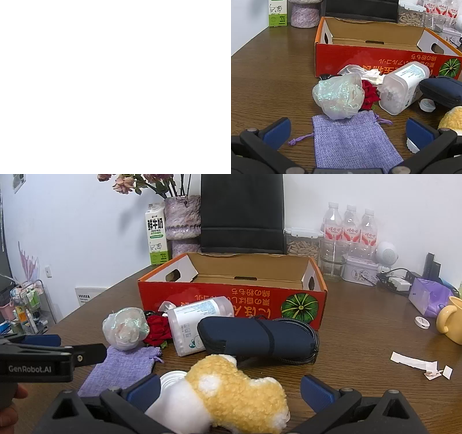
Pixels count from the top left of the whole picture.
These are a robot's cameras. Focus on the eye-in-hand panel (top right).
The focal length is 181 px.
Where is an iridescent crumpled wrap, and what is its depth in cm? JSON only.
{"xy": [338, 96], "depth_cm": 21.7}
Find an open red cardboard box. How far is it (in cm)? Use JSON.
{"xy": [374, 59], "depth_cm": 33.5}
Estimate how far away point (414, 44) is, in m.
0.573
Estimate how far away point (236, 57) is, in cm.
40.0
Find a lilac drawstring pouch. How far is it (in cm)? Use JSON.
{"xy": [353, 142], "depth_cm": 21.8}
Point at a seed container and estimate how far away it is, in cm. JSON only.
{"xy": [410, 14], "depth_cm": 62.5}
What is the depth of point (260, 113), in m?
0.249
